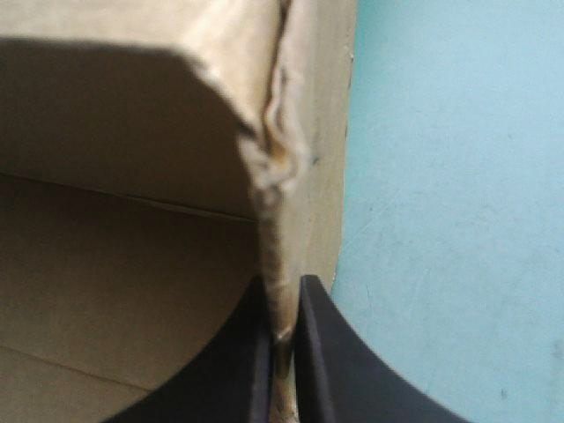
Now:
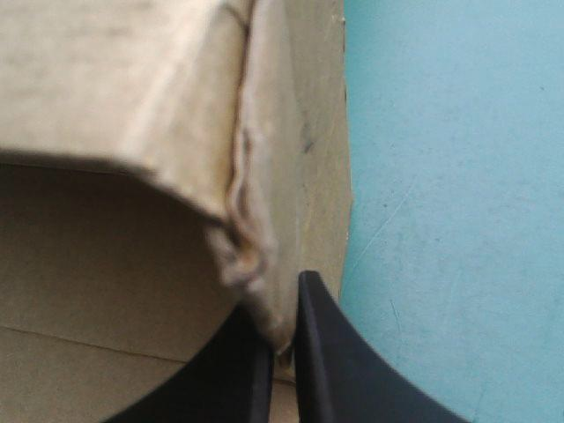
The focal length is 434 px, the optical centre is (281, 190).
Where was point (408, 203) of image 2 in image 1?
[390, 209]
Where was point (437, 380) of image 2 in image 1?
hidden
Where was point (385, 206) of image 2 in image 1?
[370, 210]
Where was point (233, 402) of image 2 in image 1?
on the gripper
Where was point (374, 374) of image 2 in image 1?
on the gripper
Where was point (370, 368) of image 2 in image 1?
on the gripper
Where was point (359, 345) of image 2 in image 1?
on the gripper
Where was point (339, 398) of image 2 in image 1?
on the gripper
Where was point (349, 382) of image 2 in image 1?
on the gripper
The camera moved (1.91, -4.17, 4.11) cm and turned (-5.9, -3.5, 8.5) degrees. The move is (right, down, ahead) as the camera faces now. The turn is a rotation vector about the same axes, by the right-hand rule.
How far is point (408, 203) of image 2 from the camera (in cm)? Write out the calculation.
Same point in image 1: (390, 209)
Lens distortion: small
Corrected for the turn = (390, 209) rotated by (5.9, 3.5, -8.5) degrees = (417, 146)
Parallax in y = 146 - 203 = -57 px
Pixels from centre = 146 - 190 = -44 px
Depth = (focal length · move down - pixels from centre · move ahead) / parallax = (434 · (-4.17) - (-44) · 4.11) / (-57) = (-1809.78 - (-180.84)) / (-57) = -1628.94 / (-57) = 28.6 cm
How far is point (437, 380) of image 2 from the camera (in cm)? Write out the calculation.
Same point in image 1: hidden, so can't triangulate
Estimated depth ≈ 23.7 cm
